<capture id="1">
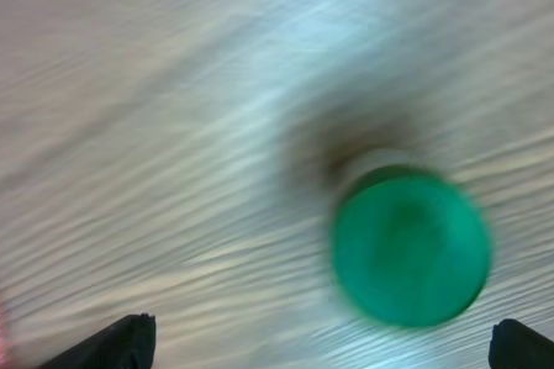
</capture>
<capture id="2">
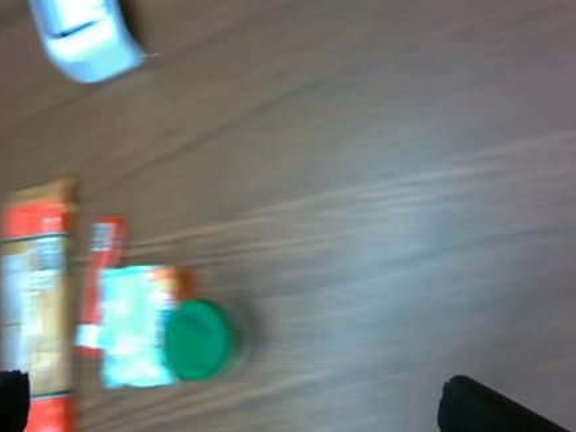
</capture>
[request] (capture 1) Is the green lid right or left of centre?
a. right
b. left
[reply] a
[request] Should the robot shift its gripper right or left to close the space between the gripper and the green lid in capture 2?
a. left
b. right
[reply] a
